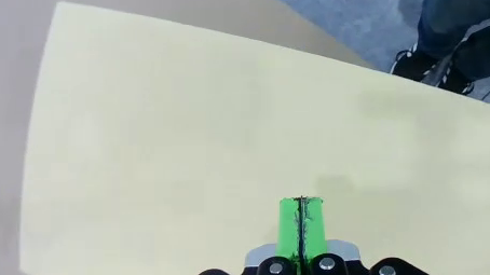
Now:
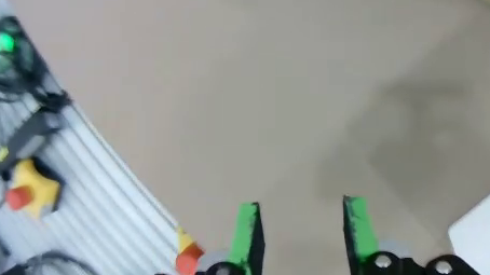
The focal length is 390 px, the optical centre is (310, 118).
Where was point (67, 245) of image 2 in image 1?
out of view
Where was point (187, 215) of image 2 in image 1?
out of view
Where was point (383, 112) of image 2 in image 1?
out of view
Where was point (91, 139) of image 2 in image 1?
out of view
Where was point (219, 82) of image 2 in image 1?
out of view
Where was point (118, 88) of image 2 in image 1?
out of view
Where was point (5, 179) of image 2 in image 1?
out of view
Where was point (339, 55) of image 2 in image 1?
out of view
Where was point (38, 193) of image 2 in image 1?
out of view
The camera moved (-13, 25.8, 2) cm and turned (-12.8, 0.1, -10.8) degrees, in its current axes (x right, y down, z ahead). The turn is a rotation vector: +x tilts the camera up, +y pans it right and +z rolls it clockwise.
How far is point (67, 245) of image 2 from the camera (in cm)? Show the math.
Same point in image 1: out of view, so can't triangulate
Depth ≈ 60.2 cm
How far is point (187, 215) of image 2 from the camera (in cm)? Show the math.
Same point in image 1: out of view, so can't triangulate
Depth ≈ 41.5 cm
